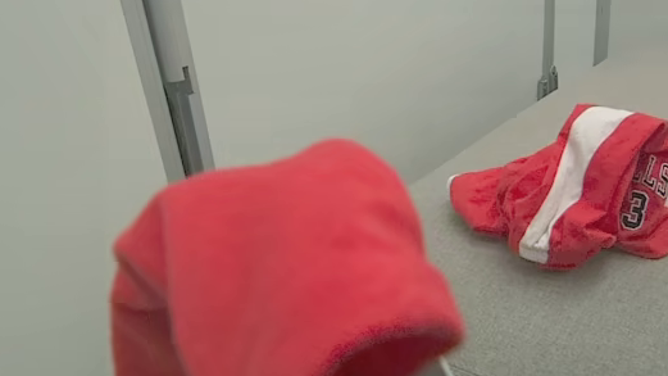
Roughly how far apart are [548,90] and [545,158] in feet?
3.61

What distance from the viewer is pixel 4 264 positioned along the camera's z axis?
0.63m

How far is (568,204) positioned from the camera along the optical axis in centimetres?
48.2

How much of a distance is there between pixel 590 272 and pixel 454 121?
775 mm

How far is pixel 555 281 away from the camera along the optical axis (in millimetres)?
494

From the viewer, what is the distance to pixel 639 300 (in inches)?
17.96

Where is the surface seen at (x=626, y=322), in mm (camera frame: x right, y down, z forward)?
(211, 97, 442)

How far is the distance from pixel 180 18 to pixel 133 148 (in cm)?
16.0

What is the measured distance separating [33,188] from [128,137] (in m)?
0.12

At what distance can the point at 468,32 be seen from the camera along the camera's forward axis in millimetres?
1216

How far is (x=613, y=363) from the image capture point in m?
0.42

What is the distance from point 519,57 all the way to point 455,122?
27.7 centimetres

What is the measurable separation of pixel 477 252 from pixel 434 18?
671 mm

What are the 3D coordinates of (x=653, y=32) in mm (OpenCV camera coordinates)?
(689, -336, 1341)

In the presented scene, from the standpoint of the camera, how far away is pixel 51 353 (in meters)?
0.69

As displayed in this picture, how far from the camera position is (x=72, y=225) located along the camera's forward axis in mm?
681

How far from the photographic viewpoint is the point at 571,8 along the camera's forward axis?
55.46 inches

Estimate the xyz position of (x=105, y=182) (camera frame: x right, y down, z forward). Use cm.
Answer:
(-25.3, -0.6, 70.5)
